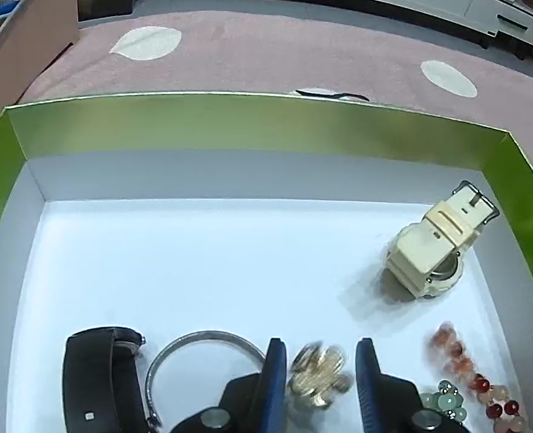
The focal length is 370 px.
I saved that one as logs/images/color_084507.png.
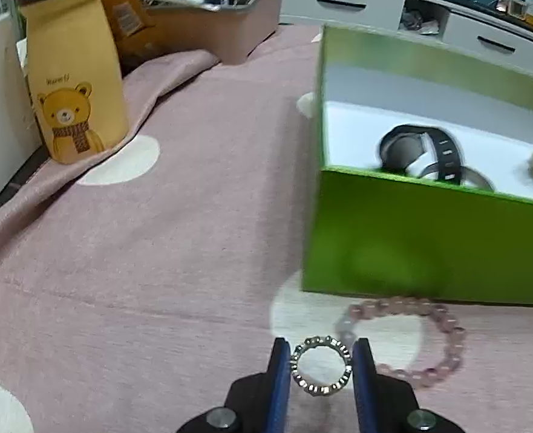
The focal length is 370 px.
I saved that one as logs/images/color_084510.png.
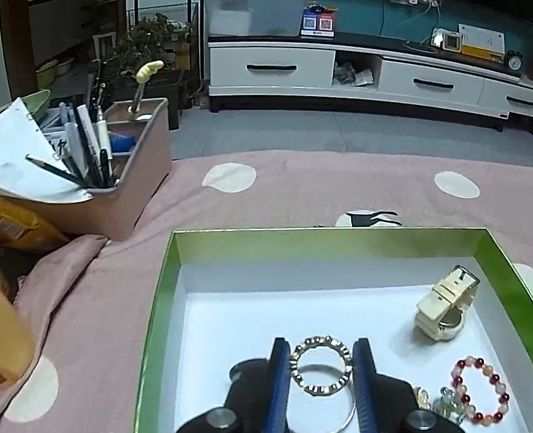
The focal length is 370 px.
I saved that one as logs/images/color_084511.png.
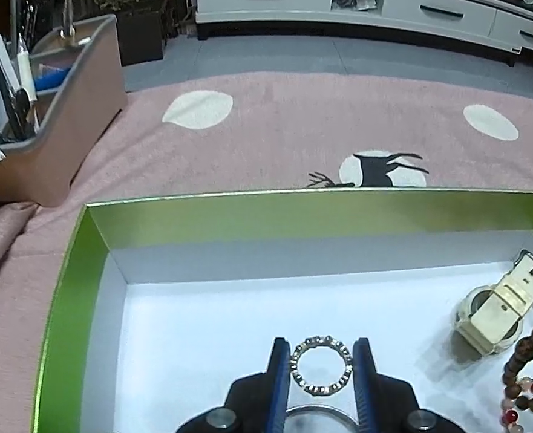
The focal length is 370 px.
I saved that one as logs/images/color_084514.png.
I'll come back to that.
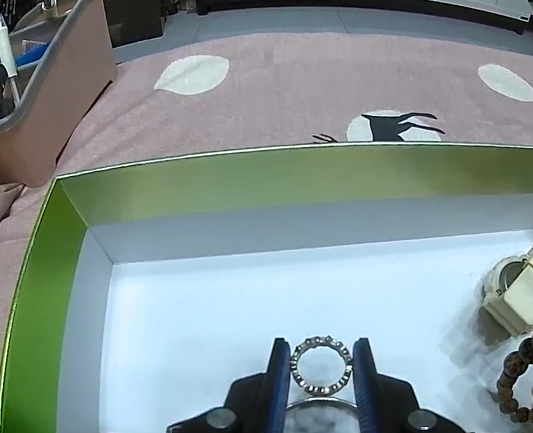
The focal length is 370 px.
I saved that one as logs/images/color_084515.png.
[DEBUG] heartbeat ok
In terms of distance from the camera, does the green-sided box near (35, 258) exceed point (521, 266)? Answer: No.
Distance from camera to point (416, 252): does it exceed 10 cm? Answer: Yes.
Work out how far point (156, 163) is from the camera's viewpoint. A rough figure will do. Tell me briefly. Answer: The z-distance from the camera to point (156, 163) is 15 cm.
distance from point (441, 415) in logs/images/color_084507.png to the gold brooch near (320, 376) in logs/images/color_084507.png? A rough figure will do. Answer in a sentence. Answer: Measured in 3D, the distance from point (441, 415) in logs/images/color_084507.png to the gold brooch near (320, 376) in logs/images/color_084507.png is 5 cm.
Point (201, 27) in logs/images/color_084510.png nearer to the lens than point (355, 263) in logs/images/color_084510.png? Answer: No.
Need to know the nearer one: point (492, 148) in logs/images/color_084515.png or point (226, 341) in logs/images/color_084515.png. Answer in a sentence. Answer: Between point (492, 148) in logs/images/color_084515.png and point (226, 341) in logs/images/color_084515.png, the one that comes first in depth is point (492, 148) in logs/images/color_084515.png.
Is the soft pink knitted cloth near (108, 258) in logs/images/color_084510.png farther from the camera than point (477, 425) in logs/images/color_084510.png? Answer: Yes.
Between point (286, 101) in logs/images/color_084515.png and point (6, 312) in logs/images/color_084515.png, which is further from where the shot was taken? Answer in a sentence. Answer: Looking at point (6, 312) in logs/images/color_084515.png and point (286, 101) in logs/images/color_084515.png, the one further back is point (286, 101) in logs/images/color_084515.png.
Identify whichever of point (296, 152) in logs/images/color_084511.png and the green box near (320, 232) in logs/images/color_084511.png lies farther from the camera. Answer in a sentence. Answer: Between the green box near (320, 232) in logs/images/color_084511.png and point (296, 152) in logs/images/color_084511.png, the one that lies farther from the camera is point (296, 152) in logs/images/color_084511.png.
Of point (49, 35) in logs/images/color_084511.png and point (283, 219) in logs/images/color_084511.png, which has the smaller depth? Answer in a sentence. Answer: Between point (49, 35) in logs/images/color_084511.png and point (283, 219) in logs/images/color_084511.png, the one that comes first in depth is point (283, 219) in logs/images/color_084511.png.
